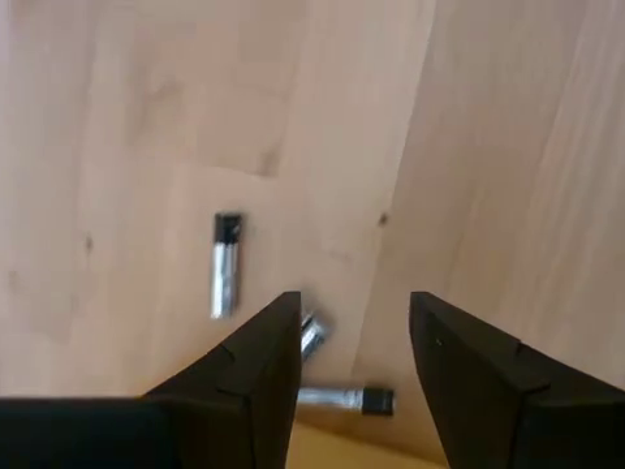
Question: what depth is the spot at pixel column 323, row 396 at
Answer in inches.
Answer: The distance from the camera to the spot at pixel column 323, row 396 is 6.9 in.

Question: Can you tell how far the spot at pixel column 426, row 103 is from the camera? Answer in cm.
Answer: The distance from the camera to the spot at pixel column 426, row 103 is 15.4 cm.

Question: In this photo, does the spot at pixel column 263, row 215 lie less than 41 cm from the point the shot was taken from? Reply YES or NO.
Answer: YES

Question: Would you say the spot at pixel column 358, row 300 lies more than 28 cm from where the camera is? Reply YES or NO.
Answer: NO

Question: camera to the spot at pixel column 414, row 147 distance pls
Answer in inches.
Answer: The distance from the camera to the spot at pixel column 414, row 147 is 6.2 in.

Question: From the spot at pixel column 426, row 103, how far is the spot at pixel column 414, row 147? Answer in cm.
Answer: As the crow flies, the spot at pixel column 426, row 103 to the spot at pixel column 414, row 147 is 1.6 cm.

